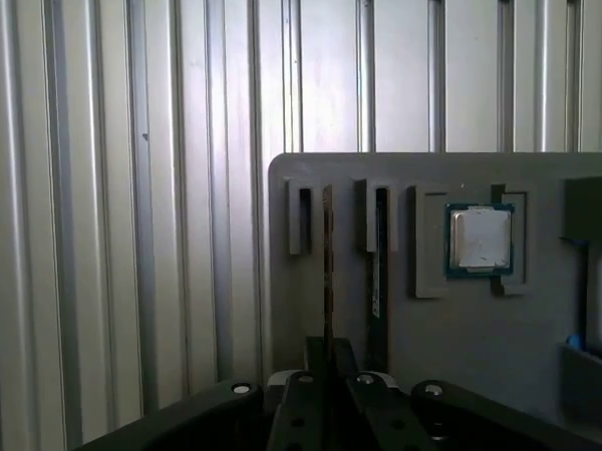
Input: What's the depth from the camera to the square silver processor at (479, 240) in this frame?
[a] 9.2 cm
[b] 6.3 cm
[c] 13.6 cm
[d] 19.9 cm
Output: d
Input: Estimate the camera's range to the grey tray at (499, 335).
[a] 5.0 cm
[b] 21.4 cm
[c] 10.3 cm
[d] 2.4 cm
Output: b
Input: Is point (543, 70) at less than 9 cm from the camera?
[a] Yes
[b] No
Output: b
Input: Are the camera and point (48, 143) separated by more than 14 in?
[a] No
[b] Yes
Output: a
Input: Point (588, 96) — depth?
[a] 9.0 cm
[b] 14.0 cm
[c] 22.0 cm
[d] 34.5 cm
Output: c
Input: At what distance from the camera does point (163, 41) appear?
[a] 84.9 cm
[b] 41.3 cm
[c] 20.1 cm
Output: c
